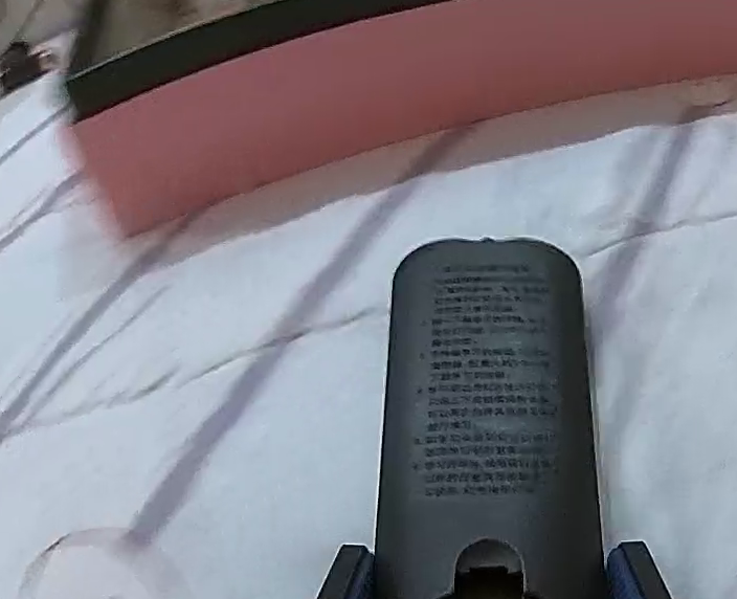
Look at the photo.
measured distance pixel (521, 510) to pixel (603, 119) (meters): 0.150
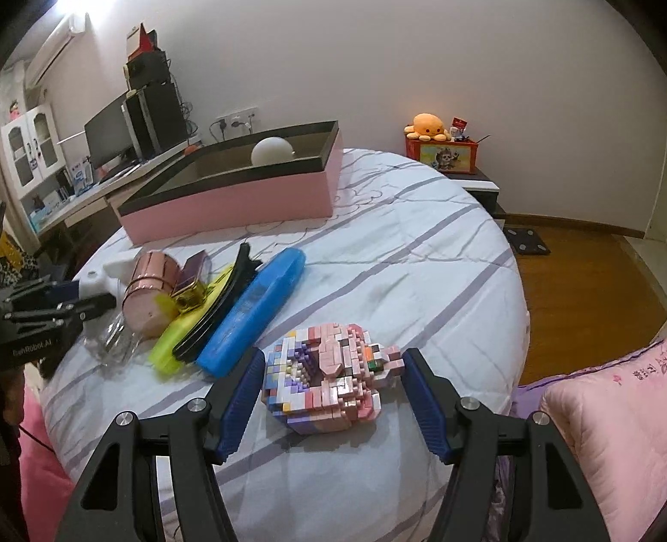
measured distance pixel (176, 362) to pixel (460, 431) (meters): 0.154
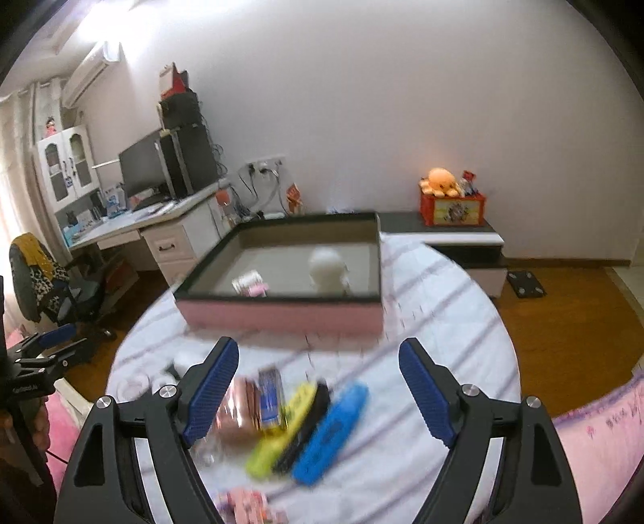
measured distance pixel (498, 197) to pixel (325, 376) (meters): 1.522
